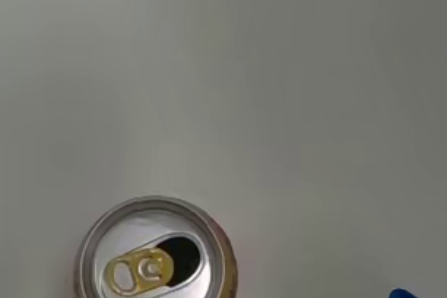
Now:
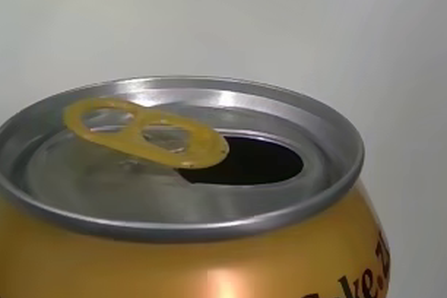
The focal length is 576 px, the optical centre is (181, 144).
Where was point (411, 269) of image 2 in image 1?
[305, 75]
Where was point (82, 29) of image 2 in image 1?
out of view
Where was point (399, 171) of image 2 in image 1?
out of view
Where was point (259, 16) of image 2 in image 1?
out of view
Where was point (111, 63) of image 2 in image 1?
out of view
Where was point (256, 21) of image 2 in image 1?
out of view
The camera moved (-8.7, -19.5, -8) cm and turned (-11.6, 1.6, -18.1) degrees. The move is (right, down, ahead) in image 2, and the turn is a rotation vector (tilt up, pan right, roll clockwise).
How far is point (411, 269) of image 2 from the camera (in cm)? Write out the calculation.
Match in image 1: (305, 75)
Lens distortion: small
Corrected for the turn = (305, 75) rotated by (11.6, -1.6, 18.1) degrees = (327, -3)
Parallax in y = -3 − 269 = -272 px
Pixels from centre = -3 − 144 = -147 px
Depth = (focal length × move down − pixels from centre × move ahead) ÷ parallax = (576 × (-19.5) − (-147) × (-8)) ÷ (-272) = (-11232 − 1176) ÷ (-272) = -12408 ÷ (-272) = 45.6 cm
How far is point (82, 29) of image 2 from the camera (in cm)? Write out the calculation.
Match in image 1: out of view, so can't triangulate
Estimated depth ≈ 46.6 cm
